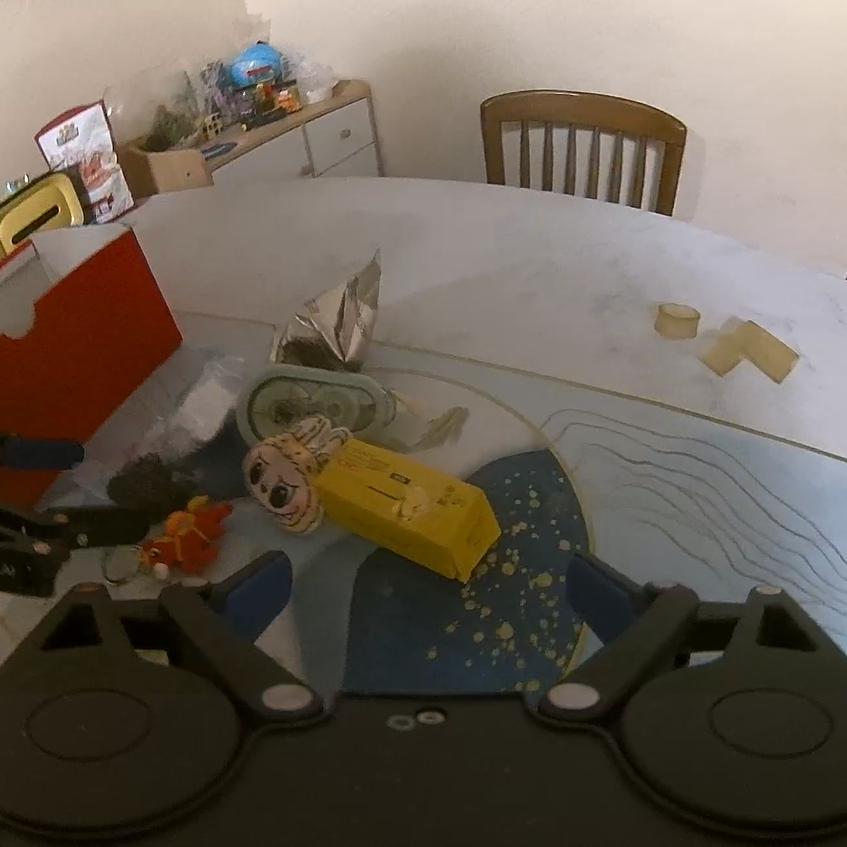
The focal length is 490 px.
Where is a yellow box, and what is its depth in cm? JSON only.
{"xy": [415, 510], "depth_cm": 19.7}
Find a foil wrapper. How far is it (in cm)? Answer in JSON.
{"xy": [328, 333], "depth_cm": 25.8}
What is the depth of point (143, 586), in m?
0.216
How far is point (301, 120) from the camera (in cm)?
83.5
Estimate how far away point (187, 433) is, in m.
0.245
